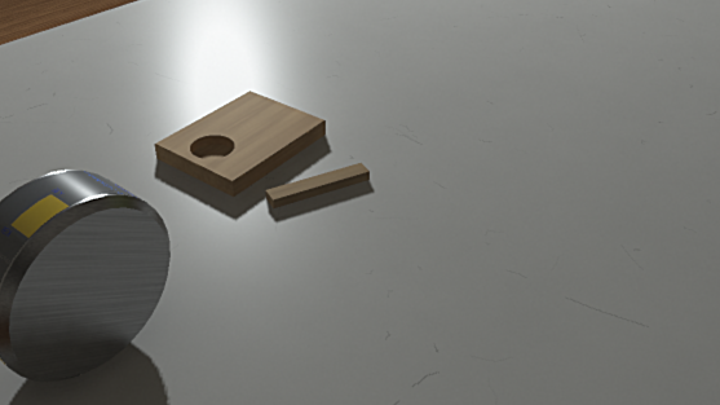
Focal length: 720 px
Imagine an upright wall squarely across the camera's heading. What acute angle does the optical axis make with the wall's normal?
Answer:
37 deg.
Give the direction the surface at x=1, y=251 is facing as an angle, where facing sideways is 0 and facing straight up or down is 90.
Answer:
52 deg.
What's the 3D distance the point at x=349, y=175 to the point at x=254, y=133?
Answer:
7.1 cm.
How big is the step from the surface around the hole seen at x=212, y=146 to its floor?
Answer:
0.7 cm.
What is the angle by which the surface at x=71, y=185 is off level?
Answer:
14 deg.
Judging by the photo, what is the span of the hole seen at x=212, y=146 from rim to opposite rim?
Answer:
2.8 cm.
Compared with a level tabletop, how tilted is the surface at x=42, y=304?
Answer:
90 deg.
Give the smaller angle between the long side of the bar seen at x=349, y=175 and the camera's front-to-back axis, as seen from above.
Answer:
59 deg.
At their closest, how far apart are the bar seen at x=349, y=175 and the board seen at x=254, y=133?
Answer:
1.6 cm.
